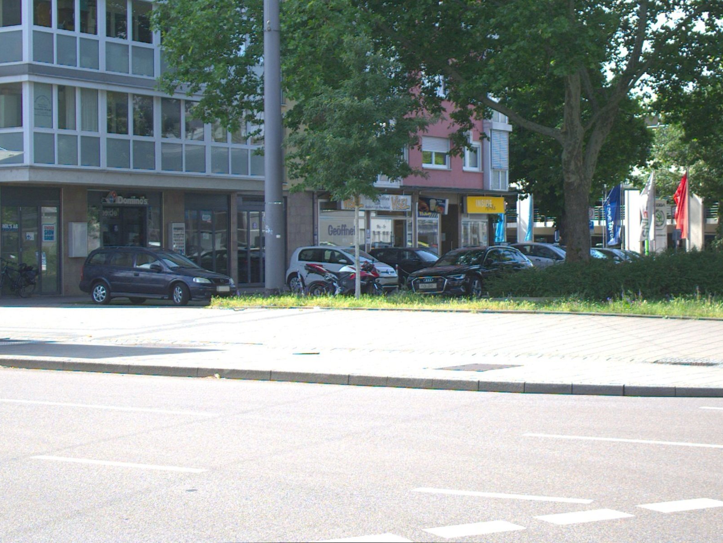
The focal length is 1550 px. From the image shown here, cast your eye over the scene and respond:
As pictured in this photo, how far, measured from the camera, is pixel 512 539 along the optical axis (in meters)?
7.75

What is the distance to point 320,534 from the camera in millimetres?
7886

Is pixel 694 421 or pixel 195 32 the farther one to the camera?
pixel 195 32

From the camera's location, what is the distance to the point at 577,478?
9609 mm

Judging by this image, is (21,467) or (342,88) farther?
(342,88)

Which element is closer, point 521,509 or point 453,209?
point 521,509

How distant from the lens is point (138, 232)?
48.7m

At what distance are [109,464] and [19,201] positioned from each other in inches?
1324

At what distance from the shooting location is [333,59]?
36196mm

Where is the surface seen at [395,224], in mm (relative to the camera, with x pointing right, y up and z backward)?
(1429, 1972, -64885)

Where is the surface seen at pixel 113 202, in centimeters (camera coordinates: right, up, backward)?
(-746, 204, -4637)

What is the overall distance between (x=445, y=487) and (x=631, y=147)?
41.3 metres

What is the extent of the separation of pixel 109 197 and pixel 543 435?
116ft

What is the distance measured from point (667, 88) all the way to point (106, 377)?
33183 millimetres

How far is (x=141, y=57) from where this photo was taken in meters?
45.3

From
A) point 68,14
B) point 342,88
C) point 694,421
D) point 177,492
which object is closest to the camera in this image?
point 177,492

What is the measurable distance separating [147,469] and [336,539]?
2610 mm

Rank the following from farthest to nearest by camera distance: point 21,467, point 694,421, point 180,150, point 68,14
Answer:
point 180,150
point 68,14
point 694,421
point 21,467

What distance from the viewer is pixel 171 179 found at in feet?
152

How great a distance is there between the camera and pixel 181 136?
48414mm

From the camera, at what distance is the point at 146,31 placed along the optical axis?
45393 millimetres

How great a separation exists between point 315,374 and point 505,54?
24.4 m

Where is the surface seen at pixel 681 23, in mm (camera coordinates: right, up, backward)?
(9741, 7497, -47228)
